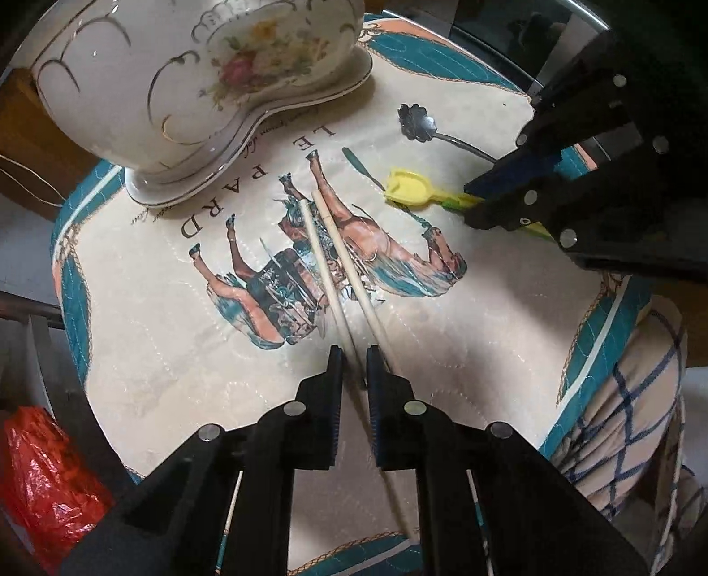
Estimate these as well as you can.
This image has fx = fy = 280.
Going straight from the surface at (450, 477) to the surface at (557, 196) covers 9.7 cm.
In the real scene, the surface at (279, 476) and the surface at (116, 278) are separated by 16.3 cm, point to point.
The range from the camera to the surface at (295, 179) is 14.2 cm.
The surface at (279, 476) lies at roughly 5.1 cm from the camera.
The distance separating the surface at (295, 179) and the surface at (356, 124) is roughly 5.6 cm.
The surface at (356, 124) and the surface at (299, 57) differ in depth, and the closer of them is the surface at (299, 57).
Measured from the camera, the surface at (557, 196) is 7.7 cm away.
